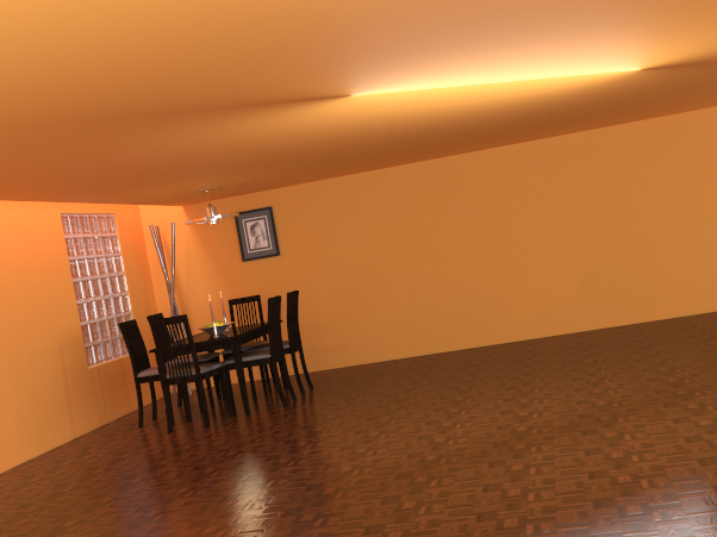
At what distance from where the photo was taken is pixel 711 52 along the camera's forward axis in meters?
5.41

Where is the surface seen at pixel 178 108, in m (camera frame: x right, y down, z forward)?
(-0.72, -0.64, 4.24)

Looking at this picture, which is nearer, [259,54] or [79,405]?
[259,54]

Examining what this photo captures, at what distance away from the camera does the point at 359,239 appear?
9567 millimetres

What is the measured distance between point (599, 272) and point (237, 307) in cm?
315

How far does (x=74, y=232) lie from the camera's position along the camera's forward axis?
8496 mm

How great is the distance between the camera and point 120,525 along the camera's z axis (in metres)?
4.68

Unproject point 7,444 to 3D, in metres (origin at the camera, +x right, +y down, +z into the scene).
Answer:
(-2.32, 1.17, 6.92)

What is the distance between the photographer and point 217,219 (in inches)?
332

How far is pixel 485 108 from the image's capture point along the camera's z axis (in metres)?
6.15

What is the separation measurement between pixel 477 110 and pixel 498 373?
7.19ft

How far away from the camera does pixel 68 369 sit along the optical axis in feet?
26.1

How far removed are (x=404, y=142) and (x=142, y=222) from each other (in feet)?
11.5

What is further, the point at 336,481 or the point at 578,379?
the point at 578,379

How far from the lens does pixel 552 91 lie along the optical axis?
5845 millimetres

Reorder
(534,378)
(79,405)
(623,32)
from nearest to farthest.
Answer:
1. (623,32)
2. (534,378)
3. (79,405)

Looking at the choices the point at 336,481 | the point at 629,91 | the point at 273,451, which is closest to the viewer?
the point at 336,481

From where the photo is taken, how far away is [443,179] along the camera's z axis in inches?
370

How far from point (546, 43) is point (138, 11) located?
6.73ft

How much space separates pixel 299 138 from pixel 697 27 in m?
2.34

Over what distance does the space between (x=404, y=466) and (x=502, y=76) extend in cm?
187

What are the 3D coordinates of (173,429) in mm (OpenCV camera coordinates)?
(-1320, 1146, 7474)

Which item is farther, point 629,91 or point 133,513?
point 629,91
